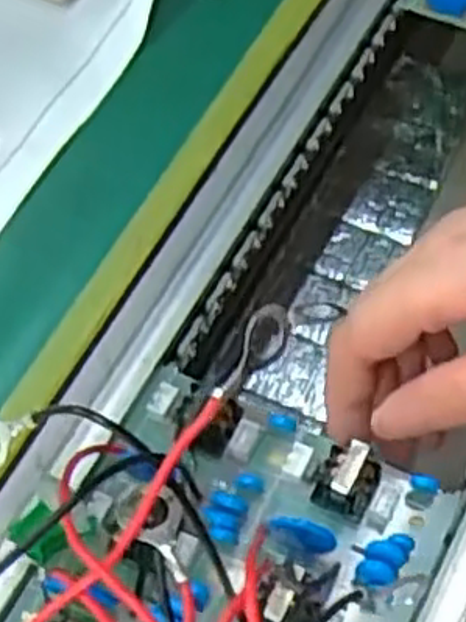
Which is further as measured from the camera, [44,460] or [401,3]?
[401,3]

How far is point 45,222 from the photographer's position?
12.92 inches

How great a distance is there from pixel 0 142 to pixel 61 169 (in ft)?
0.084

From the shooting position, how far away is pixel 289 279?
435 mm

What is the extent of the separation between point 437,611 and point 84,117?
0.207m

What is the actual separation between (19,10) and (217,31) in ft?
0.245

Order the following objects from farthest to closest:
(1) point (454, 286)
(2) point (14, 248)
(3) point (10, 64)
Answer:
(3) point (10, 64)
(2) point (14, 248)
(1) point (454, 286)

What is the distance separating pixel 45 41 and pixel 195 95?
0.059 m

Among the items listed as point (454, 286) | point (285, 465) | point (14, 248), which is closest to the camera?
point (454, 286)

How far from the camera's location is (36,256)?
322mm

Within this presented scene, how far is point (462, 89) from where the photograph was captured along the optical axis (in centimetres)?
48.7

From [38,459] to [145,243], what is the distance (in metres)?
0.077

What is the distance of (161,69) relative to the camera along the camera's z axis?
1.203 feet

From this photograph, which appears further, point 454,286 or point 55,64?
point 55,64

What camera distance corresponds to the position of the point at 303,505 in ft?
0.928

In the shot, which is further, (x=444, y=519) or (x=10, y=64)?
(x=10, y=64)

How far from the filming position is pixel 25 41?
1.206 feet

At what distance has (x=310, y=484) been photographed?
0.931ft

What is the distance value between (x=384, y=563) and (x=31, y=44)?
0.229 meters

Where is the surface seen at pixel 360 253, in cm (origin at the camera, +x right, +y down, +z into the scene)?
(5.8, -2.5, 44.3)

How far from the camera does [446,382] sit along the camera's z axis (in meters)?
0.264

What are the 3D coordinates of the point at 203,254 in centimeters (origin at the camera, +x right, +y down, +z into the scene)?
(-1.0, -1.8, 32.1)

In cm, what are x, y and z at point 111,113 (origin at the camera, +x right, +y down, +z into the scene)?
(-4.3, -7.0, 35.4)
